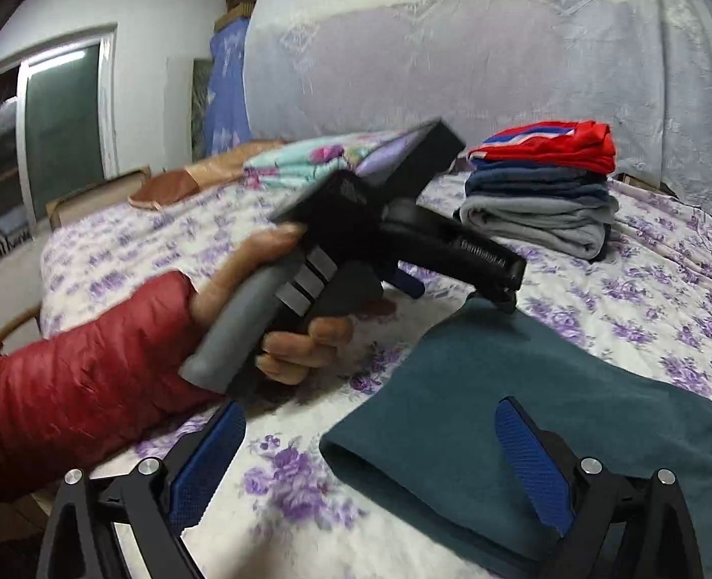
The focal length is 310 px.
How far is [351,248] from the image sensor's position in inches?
6.69

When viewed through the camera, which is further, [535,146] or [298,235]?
[535,146]

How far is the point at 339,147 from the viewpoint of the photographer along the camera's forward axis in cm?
58.8

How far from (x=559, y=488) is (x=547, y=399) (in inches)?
3.62

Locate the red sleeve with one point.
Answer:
(61, 388)

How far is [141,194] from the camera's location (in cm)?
79.5

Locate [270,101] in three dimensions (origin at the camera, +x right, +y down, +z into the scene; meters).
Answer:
(-0.356, -0.773, 1.072)

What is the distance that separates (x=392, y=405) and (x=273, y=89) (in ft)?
4.24

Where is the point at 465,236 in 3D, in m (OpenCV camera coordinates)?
(0.056, -0.028, 0.153)

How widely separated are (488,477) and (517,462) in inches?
1.11

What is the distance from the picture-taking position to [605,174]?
1.074 feet

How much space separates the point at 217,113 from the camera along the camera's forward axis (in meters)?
1.39

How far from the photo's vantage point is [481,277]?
16.5cm

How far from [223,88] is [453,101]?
4.164ft

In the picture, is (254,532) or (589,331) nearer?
(254,532)

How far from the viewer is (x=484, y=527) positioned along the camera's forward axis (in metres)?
0.09

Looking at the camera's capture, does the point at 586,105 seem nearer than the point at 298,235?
No

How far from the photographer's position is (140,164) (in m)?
1.33
